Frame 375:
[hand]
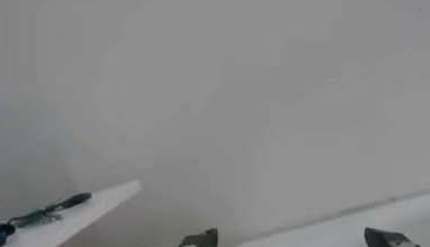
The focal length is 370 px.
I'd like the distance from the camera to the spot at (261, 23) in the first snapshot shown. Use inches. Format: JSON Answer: {"answer_in": 27.5}
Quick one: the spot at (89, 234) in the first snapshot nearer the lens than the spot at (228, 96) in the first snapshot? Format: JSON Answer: {"answer": false}
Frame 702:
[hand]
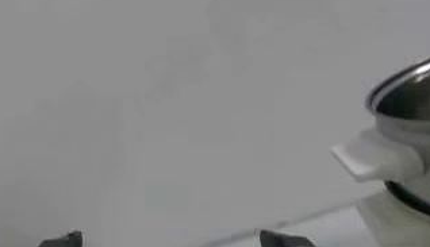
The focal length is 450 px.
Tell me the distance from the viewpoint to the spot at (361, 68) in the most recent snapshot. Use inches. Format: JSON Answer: {"answer_in": 27.6}
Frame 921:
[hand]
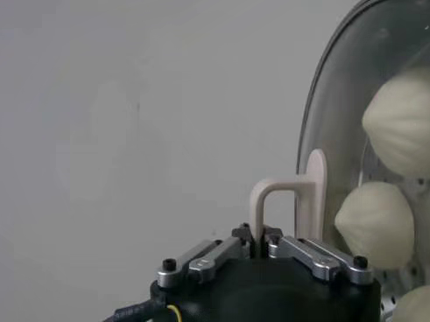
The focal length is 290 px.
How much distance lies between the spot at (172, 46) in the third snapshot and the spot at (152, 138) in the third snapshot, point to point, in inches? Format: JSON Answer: {"answer_in": 6.3}
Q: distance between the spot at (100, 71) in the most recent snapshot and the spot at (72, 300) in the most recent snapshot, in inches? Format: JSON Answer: {"answer_in": 16.4}
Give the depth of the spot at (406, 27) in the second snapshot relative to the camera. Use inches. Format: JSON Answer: {"answer_in": 27.2}
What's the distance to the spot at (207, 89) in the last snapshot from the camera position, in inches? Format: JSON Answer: {"answer_in": 19.9}
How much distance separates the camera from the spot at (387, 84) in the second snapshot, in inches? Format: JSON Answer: {"answer_in": 18.1}
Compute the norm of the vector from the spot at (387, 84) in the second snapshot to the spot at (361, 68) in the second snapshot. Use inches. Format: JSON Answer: {"answer_in": 9.8}
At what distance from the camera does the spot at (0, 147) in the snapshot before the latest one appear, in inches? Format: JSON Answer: {"answer_in": 27.9}
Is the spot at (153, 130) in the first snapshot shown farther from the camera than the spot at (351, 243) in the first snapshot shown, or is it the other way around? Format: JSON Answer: {"answer": "spot at (153, 130) in the first snapshot shown"}
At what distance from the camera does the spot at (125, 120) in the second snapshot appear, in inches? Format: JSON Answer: {"answer_in": 27.8}
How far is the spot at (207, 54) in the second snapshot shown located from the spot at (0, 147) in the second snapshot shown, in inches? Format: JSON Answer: {"answer_in": 14.9}
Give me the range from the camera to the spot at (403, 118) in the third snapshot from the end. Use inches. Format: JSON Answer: {"answer_in": 25.4}
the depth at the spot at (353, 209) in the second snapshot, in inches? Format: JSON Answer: {"answer_in": 28.1}
